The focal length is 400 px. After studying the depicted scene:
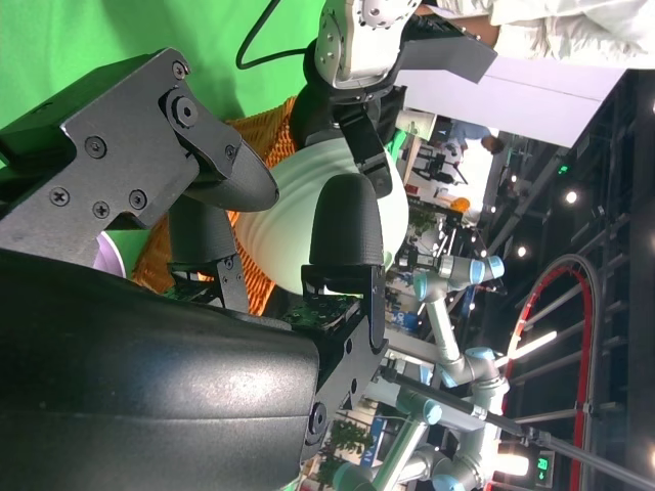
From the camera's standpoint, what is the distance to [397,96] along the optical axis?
1203mm

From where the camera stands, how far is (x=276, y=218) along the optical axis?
0.36 metres

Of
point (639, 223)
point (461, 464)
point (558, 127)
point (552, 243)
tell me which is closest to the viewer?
point (461, 464)

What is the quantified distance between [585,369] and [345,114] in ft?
14.78

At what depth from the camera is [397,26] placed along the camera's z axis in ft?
0.96

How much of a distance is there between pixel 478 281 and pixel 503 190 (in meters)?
4.91

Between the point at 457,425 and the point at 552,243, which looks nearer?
the point at 457,425

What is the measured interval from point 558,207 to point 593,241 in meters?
0.97

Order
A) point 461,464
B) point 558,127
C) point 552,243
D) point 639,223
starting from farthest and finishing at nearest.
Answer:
point 552,243
point 639,223
point 558,127
point 461,464

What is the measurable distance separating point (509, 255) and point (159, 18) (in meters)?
5.93

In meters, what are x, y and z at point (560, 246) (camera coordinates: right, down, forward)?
(2.871, 0.018, 4.981)

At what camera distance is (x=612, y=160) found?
165.14 inches

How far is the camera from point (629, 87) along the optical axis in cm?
423.7

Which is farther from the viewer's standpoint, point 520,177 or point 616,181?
point 520,177

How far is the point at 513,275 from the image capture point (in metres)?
5.68

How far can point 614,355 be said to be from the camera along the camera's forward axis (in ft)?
12.23

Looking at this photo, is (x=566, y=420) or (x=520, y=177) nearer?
(x=566, y=420)

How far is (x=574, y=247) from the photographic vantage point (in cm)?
472.2

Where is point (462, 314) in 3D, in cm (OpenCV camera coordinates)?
(191.1, 103.8, 587.6)

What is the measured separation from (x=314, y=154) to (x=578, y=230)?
17.199ft

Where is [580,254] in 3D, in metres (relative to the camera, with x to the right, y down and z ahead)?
(2.813, 0.109, 4.470)

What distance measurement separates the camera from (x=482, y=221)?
18.767ft

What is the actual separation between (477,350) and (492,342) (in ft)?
14.57
